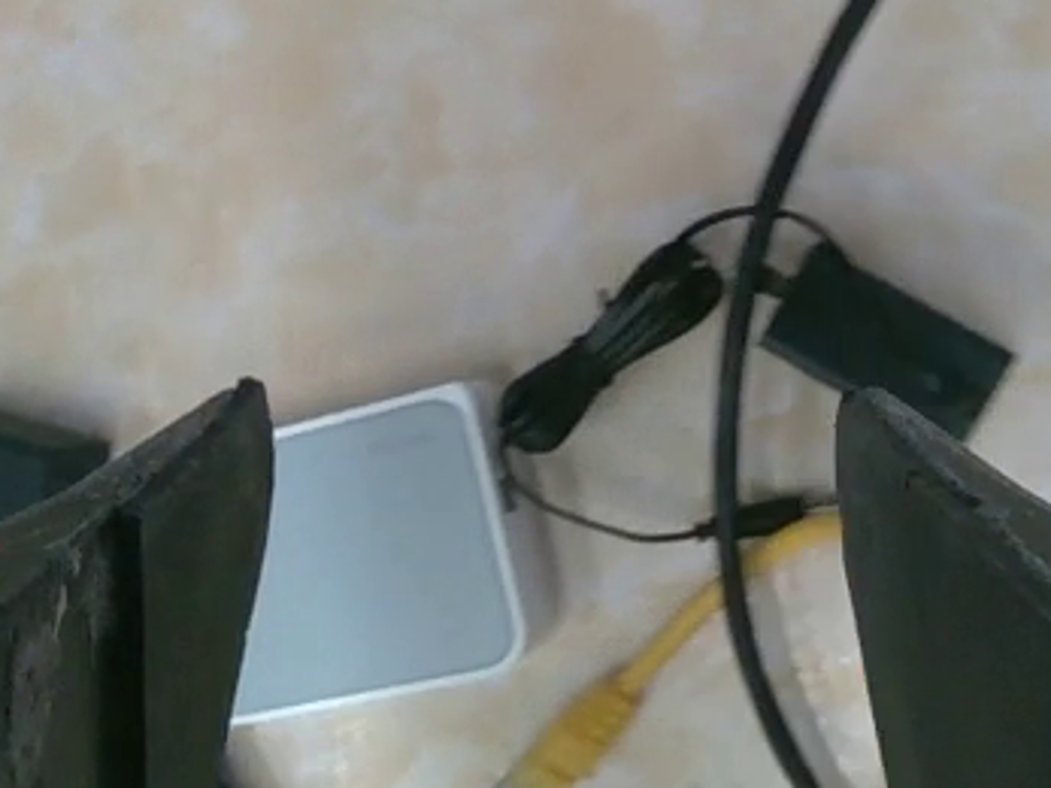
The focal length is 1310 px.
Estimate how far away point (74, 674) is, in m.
0.09
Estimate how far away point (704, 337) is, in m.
0.32
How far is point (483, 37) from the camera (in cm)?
34.4
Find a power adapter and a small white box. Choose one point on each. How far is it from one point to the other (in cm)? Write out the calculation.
Power adapter: at (855, 331), depth: about 27.5 cm
Small white box: at (410, 595), depth: about 31.6 cm
Difference across the image: about 11.9 cm
Depth difference = 31.6 - 27.5 = 4.1 cm
Total distance = sqrt(difference across the image^2 + depth difference^2) = sqrt(11.9^2 + 4.1^2) = 12.6 cm
